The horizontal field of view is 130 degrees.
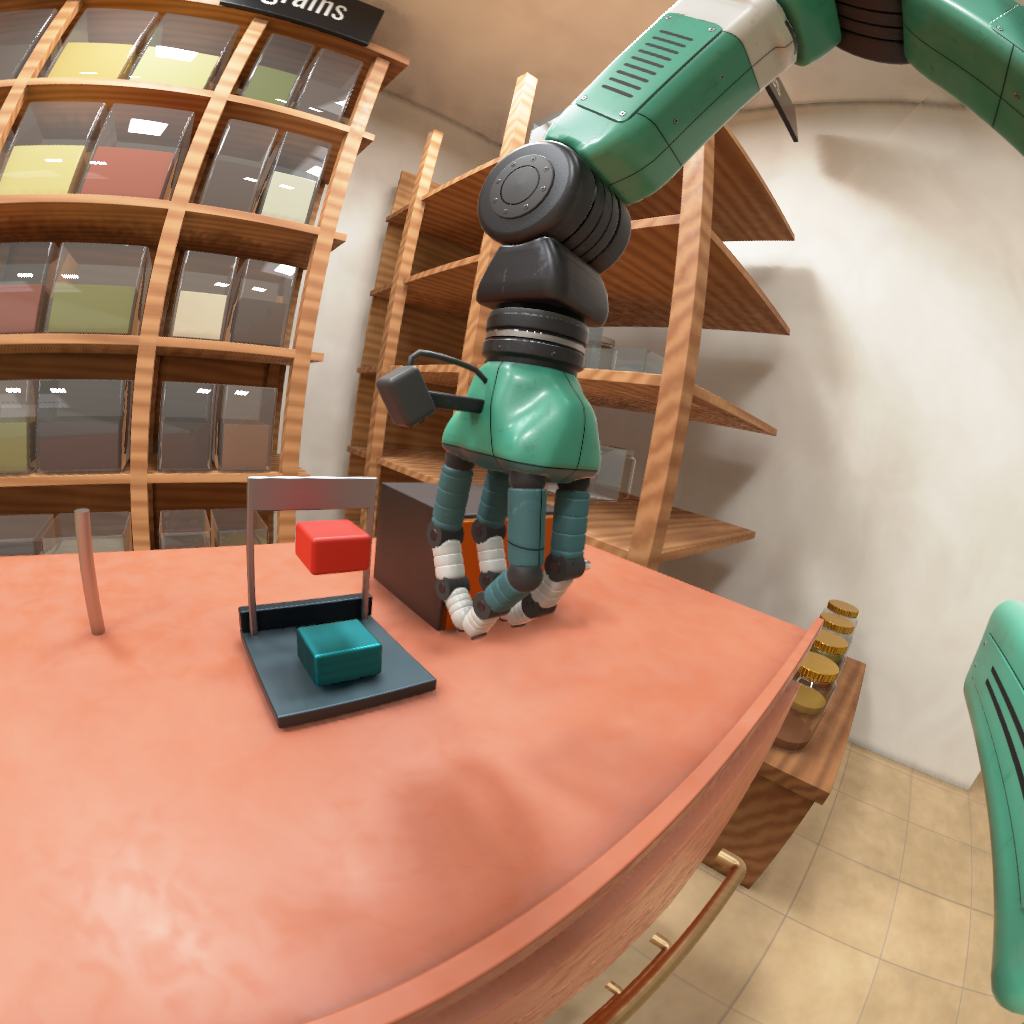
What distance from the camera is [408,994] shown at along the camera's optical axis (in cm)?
10.0

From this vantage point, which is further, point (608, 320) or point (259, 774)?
point (608, 320)

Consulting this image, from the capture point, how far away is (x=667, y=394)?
3.181 feet

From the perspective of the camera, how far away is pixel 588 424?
0.229 m

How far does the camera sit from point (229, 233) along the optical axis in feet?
4.466

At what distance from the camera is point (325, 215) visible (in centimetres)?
144.5

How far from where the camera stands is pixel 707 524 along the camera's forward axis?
1690mm

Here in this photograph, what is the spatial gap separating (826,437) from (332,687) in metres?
1.990

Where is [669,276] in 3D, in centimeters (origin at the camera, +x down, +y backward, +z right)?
(-79.0, -131.5, 52.9)

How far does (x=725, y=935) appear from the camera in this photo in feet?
2.183

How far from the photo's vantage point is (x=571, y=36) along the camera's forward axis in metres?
1.318

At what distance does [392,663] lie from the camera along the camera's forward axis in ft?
1.220

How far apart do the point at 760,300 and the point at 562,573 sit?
1528 millimetres

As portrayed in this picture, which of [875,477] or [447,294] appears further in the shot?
[447,294]

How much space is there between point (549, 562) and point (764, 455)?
191.6 centimetres

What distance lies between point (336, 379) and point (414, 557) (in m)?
2.210

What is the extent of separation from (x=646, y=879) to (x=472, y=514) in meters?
0.374

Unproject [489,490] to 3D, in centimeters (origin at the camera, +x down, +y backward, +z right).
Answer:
(-1.4, -29.8, -1.5)

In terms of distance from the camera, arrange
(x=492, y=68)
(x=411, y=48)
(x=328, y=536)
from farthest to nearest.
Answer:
(x=492, y=68) > (x=411, y=48) > (x=328, y=536)

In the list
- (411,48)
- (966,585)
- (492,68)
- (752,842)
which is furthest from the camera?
(492,68)

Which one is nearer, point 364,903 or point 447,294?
point 364,903

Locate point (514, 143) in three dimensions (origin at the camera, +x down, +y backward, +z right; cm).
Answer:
(-139.9, -132.0, 0.9)

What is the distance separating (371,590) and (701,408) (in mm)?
1159
